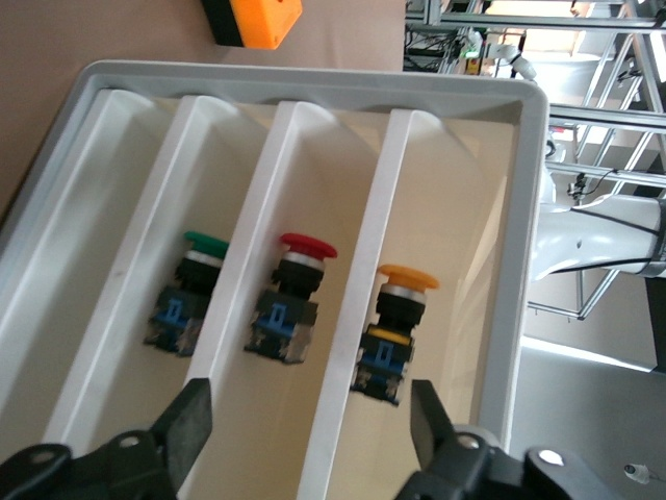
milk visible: N
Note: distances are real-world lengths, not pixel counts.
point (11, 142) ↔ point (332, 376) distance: 0.233 m
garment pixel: garment not found
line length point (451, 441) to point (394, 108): 0.176 m
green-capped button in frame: Y
